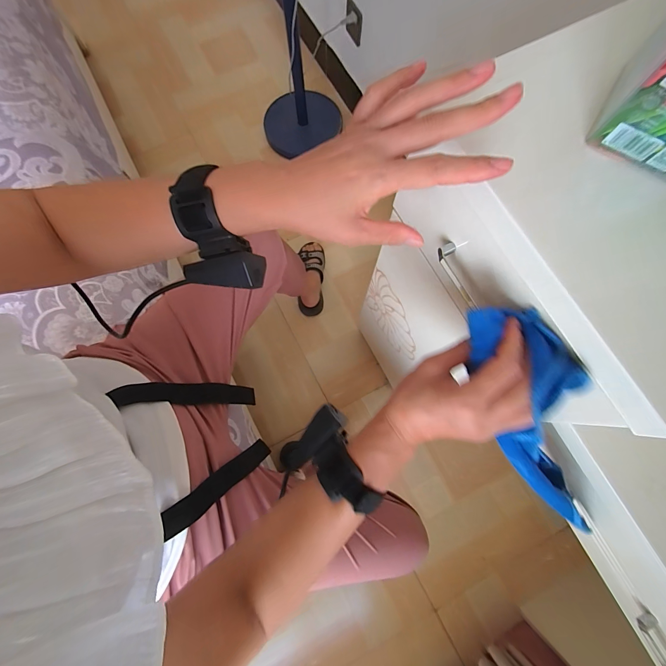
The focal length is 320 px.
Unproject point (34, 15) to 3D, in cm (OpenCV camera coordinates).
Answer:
(-74.5, -79.4, 79.8)

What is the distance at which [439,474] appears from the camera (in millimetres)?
911

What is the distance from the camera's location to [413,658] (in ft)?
2.627

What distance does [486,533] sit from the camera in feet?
2.892

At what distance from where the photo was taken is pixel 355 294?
105.1cm

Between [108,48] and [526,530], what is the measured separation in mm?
2397

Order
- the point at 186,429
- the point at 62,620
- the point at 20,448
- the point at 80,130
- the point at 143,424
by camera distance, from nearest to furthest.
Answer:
the point at 62,620, the point at 20,448, the point at 143,424, the point at 186,429, the point at 80,130

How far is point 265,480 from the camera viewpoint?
1.589 feet

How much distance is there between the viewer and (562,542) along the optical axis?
0.860 meters

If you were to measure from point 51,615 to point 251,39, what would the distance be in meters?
1.807

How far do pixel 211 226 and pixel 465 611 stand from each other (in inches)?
42.19

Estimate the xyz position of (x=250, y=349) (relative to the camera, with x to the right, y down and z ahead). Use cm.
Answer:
(-27.6, 5.5, 106.9)

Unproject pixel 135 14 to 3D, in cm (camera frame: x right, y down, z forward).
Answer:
(-87.8, -141.8, 142.3)

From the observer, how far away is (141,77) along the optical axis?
1418mm

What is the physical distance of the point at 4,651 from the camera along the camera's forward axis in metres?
0.139

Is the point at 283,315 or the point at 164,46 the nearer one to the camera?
the point at 283,315

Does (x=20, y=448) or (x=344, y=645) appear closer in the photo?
(x=20, y=448)

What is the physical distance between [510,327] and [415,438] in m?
0.126

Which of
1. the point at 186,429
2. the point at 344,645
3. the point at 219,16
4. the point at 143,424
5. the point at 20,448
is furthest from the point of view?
the point at 219,16

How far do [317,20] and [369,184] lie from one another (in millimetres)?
1324

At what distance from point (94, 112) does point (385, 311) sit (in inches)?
45.49

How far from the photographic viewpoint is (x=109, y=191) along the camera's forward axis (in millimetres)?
260

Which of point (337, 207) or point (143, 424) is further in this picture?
point (143, 424)
